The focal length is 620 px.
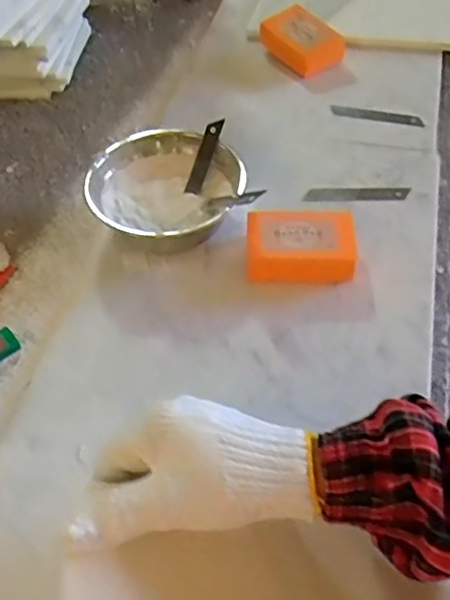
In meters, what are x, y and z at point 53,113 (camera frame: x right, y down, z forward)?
(-0.216, -0.236, 0.761)

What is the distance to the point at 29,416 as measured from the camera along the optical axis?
47.9 centimetres

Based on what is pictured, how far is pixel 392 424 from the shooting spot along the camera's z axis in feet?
1.070

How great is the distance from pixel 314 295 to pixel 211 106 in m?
0.298

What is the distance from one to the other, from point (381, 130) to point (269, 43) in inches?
8.57

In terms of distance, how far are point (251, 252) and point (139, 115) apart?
300 mm

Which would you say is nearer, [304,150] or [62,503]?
[62,503]

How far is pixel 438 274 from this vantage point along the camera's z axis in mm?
558

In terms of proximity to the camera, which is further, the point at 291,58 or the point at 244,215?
the point at 291,58

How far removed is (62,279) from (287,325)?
214mm

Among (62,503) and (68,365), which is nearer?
(62,503)

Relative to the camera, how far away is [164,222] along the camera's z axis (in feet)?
1.903

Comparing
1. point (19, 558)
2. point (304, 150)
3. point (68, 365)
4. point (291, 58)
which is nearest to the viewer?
point (19, 558)

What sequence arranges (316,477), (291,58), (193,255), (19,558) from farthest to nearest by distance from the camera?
(291,58) > (193,255) > (19,558) > (316,477)

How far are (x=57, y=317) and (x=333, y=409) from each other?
0.248m

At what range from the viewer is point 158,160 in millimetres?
610

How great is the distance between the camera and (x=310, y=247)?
1.738 feet

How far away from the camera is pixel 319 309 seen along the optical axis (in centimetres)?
53.0

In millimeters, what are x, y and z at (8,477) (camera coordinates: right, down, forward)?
(-158, 130, 445)

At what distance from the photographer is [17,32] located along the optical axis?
2.366ft

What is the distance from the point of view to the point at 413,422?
31.9cm

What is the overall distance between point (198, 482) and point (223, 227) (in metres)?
0.306

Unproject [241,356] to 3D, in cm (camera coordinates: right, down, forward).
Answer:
(1.3, 4.5, 50.7)
